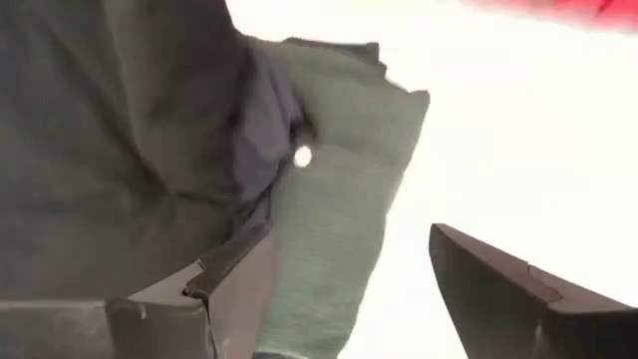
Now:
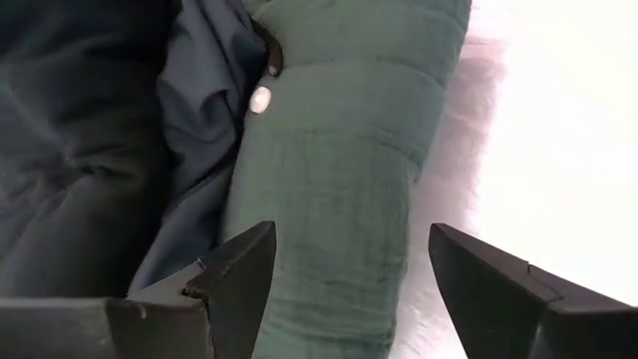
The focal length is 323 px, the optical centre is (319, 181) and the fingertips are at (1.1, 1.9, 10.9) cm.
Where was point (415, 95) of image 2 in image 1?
[395, 170]
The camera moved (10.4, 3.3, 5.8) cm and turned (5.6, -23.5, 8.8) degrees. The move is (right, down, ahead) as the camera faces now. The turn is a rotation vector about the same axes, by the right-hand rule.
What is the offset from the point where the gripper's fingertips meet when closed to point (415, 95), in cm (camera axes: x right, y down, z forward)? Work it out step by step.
Match in image 1: (395, 170)
Lens distortion: small
Corrected for the turn = (395, 170) rotated by (-5.6, 23.5, -8.8) degrees = (559, 177)
Shift in x = 559 - 415 = 144 px
Pixels from centre = 559 - 319 = 240 px
Depth = (focal length * move right - pixels from centre * move ahead) / shift = (323 * 10.4 - 240 * 5.8) / 144 = (3359.2 - 1392) / 144 = 1967.2 / 144 = 13.7 cm
Right of the camera = (x - centre x) * depth / focal length = (415 - 319) * 13.7 / 323 = 4.1 cm
Down from the camera = (y - centre y) * depth / focal length = (95 - 181) * 13.7 / 323 = -3.6 cm
From the fingertips = (right, down, depth) - fingertips = (4.1, -3.6, 13.7) - (1.1, 1.9, 10.9) = (3.0, -5.5, 2.8) cm
Would the fingertips close on that exact spot? no
